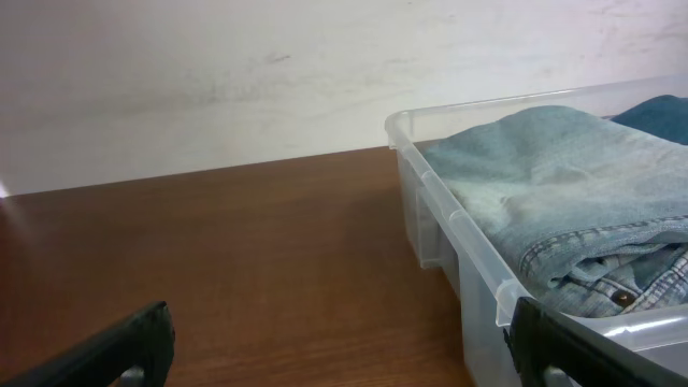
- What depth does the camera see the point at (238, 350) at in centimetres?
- Around 29.1 cm.
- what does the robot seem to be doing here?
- sorting or packing clothes
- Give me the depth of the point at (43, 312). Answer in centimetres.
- Around 35.3 cm.
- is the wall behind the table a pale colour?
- yes, it's whitish
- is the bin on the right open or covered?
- it's open at the top with no lid on.
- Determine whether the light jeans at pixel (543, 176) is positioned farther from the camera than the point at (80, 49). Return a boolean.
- False
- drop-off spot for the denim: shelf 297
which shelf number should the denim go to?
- shelf 297
